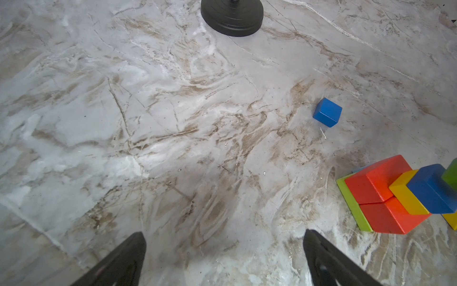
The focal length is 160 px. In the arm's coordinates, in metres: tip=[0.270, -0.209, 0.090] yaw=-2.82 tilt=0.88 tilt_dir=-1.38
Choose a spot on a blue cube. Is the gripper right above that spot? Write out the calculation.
Blue cube: at (327, 112)
Spot straight below the gripper: (212, 235)
Offset right in the picture ≈ 0.160 m
Offset up in the picture ≈ 0.144 m
Picture right, in the arm's axes = (cos(yaw), sin(yaw)) = (cos(-2.82), sin(-2.82)) = (-0.949, -0.316)
Picture up, in the arm's axes = (-sin(yaw), cos(yaw)) = (0.316, -0.949)
Move = offset right × picture right + offset up × picture up = 0.160 × (-0.949, -0.316) + 0.144 × (0.316, -0.949) = (-0.106, -0.187) m
Goal = tip + move = (0.270, -0.209) + (-0.106, -0.187) = (0.164, -0.396) m
Length of the move = √((-0.106)² + (-0.187)²) = 0.215 m
Lined up (within 0.02 m)? 0.215 ≥ 0.02, so no
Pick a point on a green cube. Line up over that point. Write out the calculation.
Green cube: at (360, 219)
Spot straight below the gripper: (212, 235)
Offset right in the picture ≈ 0.173 m
Offset up in the picture ≈ 0.012 m
Picture right, in the arm's axes = (cos(yaw), sin(yaw)) = (cos(-2.82), sin(-2.82)) = (-0.949, -0.316)
Picture up, in the arm's axes = (-sin(yaw), cos(yaw)) = (0.316, -0.949)
Move = offset right × picture right + offset up × picture up = 0.173 × (-0.949, -0.316) + 0.012 × (0.316, -0.949) = (-0.160, -0.066) m
Goal = tip + move = (0.270, -0.209) + (-0.160, -0.066) = (0.110, -0.275) m
Length of the move = √((-0.160)² + (-0.066)²) = 0.173 m
Lined up before moving (within 0.02 m)? 0.173 ≥ 0.02, so no
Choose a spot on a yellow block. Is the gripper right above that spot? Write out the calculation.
Yellow block: at (414, 207)
Spot straight below the gripper: (212, 235)
Offset right in the picture ≈ 0.187 m
Offset up in the picture ≈ 0.021 m
Picture right, in the arm's axes = (cos(yaw), sin(yaw)) = (cos(-2.82), sin(-2.82)) = (-0.949, -0.316)
Picture up, in the arm's axes = (-sin(yaw), cos(yaw)) = (0.316, -0.949)
Move = offset right × picture right + offset up × picture up = 0.187 × (-0.949, -0.316) + 0.021 × (0.316, -0.949) = (-0.171, -0.079) m
Goal = tip + move = (0.270, -0.209) + (-0.171, -0.079) = (0.099, -0.288) m
Length of the move = √((-0.171)² + (-0.079)²) = 0.188 m
Lined up (within 0.02 m)? 0.188 ≥ 0.02, so no
